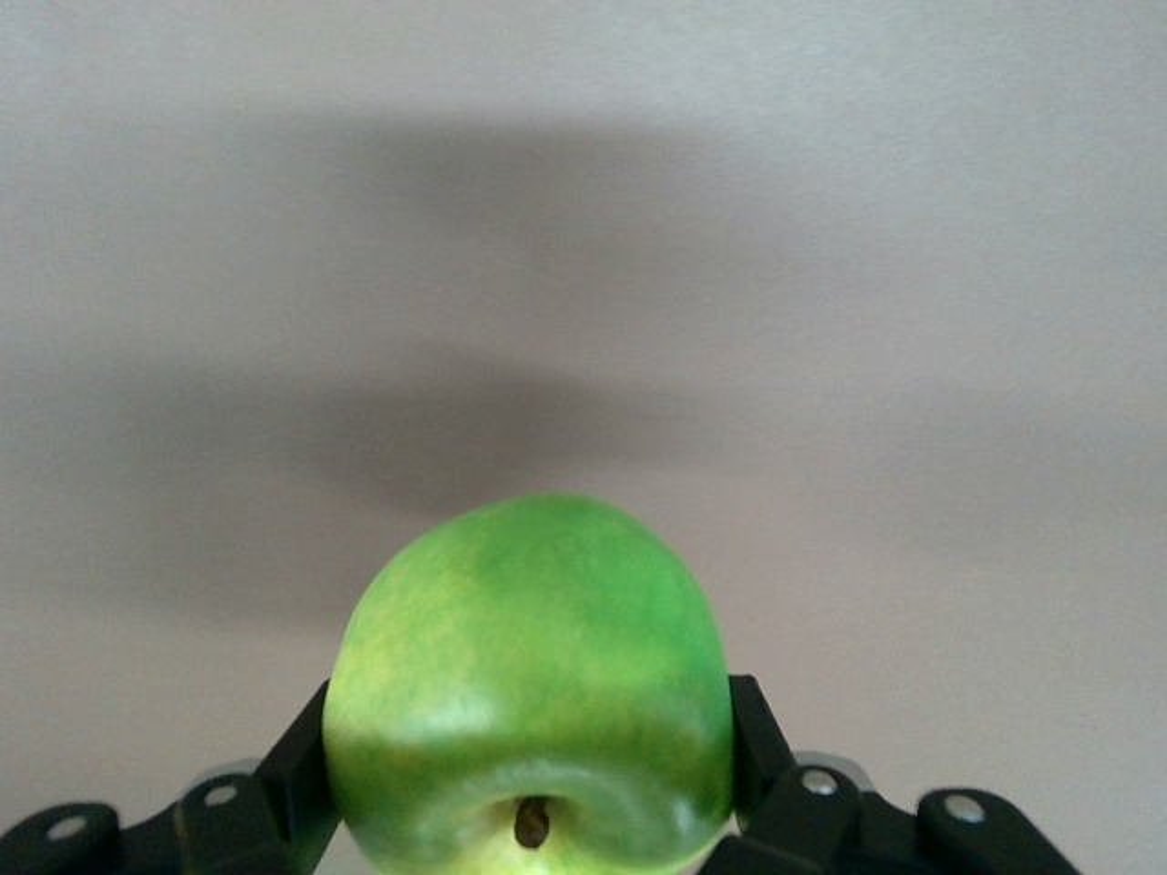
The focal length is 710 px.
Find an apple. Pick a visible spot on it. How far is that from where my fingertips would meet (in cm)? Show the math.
Where the fingertips would meet: at (541, 697), depth ~ 16.4 cm
Apple: at (529, 719), depth ~ 11.1 cm
Forward = object depth - fingertip depth = 11.1 - 16.4 = -5.3 cm
Right of the fingertips ~ 0.2 cm
Down from the fingertips ~ -1.6 cm
Total distance = sqrt(forward**2 + right**2 + down**2) = sqrt((-5.3)**2 + 0.2**2 + (-1.6)**2) = 5.5 cm
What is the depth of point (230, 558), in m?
0.352
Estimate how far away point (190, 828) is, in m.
0.099
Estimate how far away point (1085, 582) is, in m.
0.324
